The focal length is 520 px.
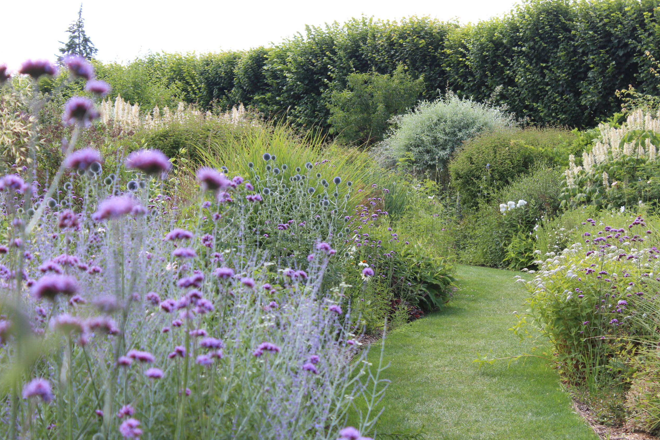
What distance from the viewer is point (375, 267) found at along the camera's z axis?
5.55m

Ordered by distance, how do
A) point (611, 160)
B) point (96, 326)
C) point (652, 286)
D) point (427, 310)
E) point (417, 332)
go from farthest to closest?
point (611, 160) → point (427, 310) → point (417, 332) → point (652, 286) → point (96, 326)

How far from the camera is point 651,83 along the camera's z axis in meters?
12.2

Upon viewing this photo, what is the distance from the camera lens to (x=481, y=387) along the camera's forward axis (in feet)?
12.9

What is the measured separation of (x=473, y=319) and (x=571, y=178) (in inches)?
165

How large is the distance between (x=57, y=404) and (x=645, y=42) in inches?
556

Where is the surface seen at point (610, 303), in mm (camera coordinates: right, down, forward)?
(2009, 597, 3695)

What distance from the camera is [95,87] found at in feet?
4.25

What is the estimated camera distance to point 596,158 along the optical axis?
28.2ft

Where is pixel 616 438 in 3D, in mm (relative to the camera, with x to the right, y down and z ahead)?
(1749, 1333, 3156)

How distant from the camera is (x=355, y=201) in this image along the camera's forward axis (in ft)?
18.5

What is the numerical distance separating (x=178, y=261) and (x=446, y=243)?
6.20m

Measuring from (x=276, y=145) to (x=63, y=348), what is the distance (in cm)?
362

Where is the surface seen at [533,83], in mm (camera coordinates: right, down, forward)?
(5511, -3694, 13986)

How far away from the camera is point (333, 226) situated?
467cm

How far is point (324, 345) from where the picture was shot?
341 cm

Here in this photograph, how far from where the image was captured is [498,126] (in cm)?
1261

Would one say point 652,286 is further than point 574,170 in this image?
No

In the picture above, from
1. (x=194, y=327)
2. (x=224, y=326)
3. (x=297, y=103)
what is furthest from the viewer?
(x=297, y=103)

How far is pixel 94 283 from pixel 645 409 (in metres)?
3.11

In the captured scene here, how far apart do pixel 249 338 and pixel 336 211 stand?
8.23 ft

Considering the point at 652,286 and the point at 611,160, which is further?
the point at 611,160

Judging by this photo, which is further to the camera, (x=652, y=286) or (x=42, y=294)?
(x=652, y=286)
